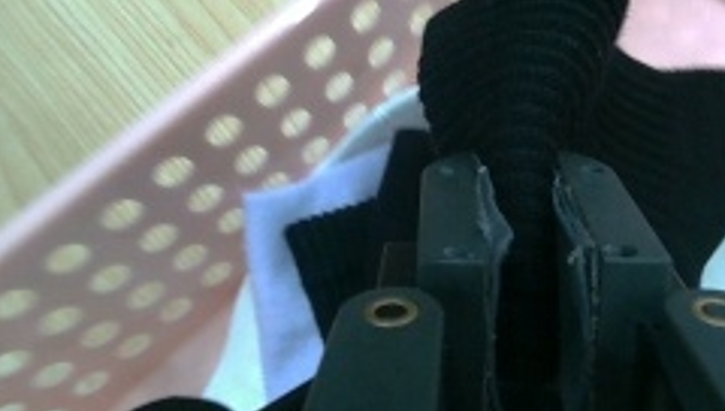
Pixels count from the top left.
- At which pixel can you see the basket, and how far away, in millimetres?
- [116, 261], 170 mm
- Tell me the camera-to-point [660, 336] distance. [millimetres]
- Maybe 68 mm.
